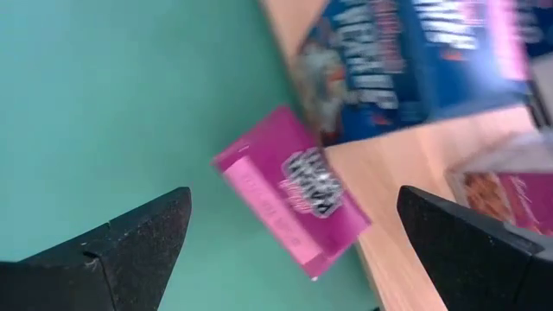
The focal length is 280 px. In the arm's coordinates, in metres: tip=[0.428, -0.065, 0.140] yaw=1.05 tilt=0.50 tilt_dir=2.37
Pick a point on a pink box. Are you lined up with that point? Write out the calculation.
Pink box: pixel (275, 168)
Where the gripper would land: (296, 202)
Error right in the picture: about -0.010 m
Error up in the picture: about 0.015 m
Picture right, in the arm's axes = (cos(yaw), sin(yaw)) = (cos(1.05), sin(1.05)) = (0.498, 0.867)
Picture up, in the arm's axes = (-sin(yaw), cos(yaw)) = (-0.867, 0.498)
Move = error right * picture right + error up * picture up = -0.010 * (0.498, 0.867) + 0.015 * (-0.867, 0.498) = (-0.018, -0.001) m
Goal = tip + move = (0.428, -0.065) + (-0.018, -0.001) = (0.410, -0.066) m
Distance to move = sqrt((-0.018)^2 + (-0.001)^2) = 0.018 m
Lined up (within 0.02 m)? 0.018 < 0.02, so yes
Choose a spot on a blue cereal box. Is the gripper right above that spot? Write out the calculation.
Blue cereal box: pixel (409, 63)
Where the gripper would land: (296, 202)
Error right in the picture: about 0.035 m
Error up in the picture: about 0.051 m
Picture right, in the arm's axes = (cos(yaw), sin(yaw)) = (cos(1.05), sin(1.05)) = (0.498, 0.867)
Picture up, in the arm's axes = (-sin(yaw), cos(yaw)) = (-0.867, 0.498)
Move = error right * picture right + error up * picture up = 0.035 * (0.498, 0.867) + 0.051 * (-0.867, 0.498) = (-0.027, 0.056) m
Goal = tip + move = (0.428, -0.065) + (-0.027, 0.056) = (0.401, -0.009) m
Distance to move = sqrt((-0.027)^2 + 0.056^2) = 0.062 m
Lined up (within 0.02 m)? 0.062 >= 0.02, so no
